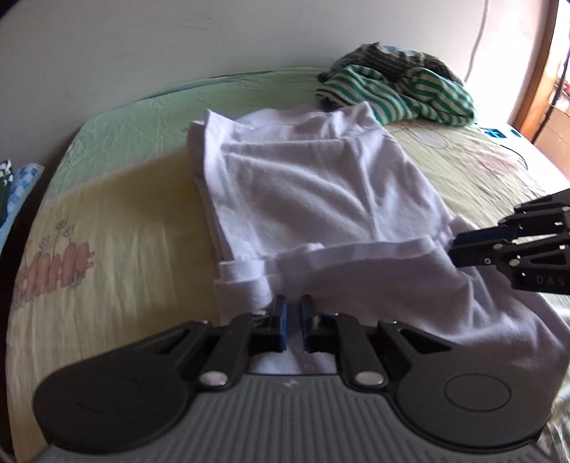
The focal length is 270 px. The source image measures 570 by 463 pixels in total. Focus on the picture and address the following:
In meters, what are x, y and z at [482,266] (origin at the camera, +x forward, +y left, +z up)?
(0.187, -0.164, -0.025)

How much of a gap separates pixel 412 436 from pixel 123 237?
0.811 ft

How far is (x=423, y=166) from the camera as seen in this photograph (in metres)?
0.297

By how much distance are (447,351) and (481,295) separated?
0.141m

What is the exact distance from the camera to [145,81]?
40.1cm

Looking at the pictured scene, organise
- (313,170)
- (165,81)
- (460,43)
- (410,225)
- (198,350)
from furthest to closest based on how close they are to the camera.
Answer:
1. (460,43)
2. (165,81)
3. (313,170)
4. (410,225)
5. (198,350)

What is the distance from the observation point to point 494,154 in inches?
13.86

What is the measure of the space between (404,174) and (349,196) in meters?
0.067

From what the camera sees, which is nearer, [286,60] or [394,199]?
[394,199]

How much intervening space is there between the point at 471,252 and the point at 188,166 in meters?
0.290

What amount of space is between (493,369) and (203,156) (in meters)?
0.255

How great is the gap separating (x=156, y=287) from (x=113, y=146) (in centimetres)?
26.7

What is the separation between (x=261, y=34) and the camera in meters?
0.422

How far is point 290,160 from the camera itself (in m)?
0.243

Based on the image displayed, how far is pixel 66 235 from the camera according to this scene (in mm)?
200

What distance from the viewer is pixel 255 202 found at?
0.213 metres

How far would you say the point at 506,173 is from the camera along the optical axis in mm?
316

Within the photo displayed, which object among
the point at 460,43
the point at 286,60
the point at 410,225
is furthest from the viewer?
the point at 460,43

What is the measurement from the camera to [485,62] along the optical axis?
0.620 meters

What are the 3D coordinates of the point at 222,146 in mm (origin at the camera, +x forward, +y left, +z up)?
(245, 70, 89)

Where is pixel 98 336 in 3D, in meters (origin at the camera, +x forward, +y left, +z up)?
(0.145, 0.144, -0.073)

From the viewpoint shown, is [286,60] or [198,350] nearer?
[198,350]

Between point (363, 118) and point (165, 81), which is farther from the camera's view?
point (165, 81)
